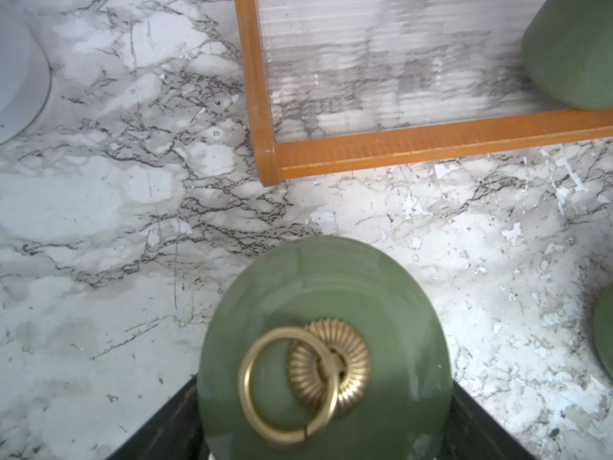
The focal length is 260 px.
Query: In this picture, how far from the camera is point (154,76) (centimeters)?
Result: approx. 18.5 cm
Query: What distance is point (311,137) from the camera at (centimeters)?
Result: approx. 17.3 cm
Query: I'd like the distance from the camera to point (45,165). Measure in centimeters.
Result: approx. 17.2 cm
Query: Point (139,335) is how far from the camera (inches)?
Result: approx. 6.0 in
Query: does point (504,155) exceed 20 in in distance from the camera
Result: no
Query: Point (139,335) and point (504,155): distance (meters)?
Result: approx. 0.259 m
